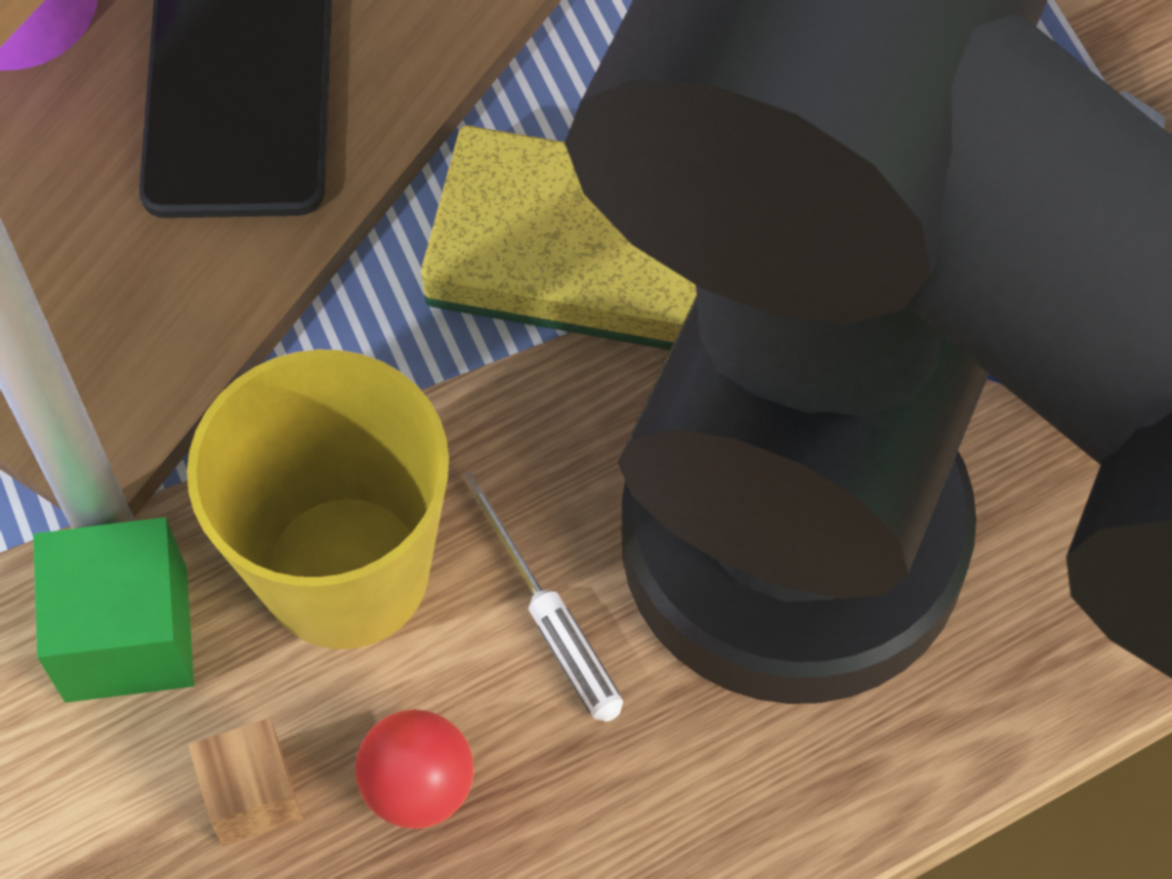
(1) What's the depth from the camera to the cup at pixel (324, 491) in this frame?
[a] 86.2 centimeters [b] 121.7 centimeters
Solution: [a] 86.2 centimeters
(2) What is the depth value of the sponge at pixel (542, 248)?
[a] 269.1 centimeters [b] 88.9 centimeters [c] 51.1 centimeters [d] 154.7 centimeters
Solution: [b] 88.9 centimeters
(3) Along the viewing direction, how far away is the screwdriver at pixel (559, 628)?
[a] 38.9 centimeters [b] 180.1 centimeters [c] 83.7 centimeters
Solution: [c] 83.7 centimeters
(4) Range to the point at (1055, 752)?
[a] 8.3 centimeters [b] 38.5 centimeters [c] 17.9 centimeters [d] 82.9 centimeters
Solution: [d] 82.9 centimeters
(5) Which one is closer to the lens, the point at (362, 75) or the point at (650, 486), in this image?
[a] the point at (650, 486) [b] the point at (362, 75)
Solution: [a] the point at (650, 486)
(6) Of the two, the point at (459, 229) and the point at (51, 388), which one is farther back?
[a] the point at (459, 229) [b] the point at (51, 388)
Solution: [a] the point at (459, 229)
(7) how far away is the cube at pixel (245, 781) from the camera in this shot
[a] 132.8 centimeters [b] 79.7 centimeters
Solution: [b] 79.7 centimeters
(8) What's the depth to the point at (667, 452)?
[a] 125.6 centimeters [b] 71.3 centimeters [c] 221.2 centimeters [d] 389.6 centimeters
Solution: [b] 71.3 centimeters
